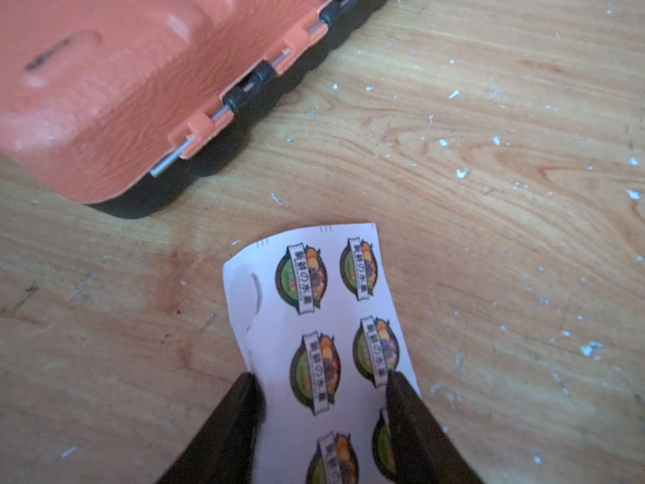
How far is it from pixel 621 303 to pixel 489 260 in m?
0.05

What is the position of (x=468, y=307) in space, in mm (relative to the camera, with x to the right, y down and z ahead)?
(57, 24, 108)

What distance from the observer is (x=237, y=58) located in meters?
0.10

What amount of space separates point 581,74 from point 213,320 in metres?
0.22

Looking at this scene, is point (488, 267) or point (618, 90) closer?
point (488, 267)

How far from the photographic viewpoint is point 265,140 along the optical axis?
12.9 cm

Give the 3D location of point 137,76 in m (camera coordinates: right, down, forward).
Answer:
(-0.053, -0.044, 0.075)

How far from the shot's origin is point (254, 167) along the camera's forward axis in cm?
12.4

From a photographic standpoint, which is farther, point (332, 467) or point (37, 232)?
point (37, 232)

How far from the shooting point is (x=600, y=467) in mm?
93

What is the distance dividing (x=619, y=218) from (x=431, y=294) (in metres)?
0.09

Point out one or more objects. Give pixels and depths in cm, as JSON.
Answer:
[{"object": "sticker sheet", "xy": [329, 309], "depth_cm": 9.1}]

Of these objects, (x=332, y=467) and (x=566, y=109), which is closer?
(x=332, y=467)

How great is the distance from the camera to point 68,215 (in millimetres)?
115

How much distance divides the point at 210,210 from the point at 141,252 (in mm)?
32

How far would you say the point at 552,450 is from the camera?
0.09 meters

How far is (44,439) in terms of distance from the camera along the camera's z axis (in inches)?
3.57

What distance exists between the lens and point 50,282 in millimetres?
106
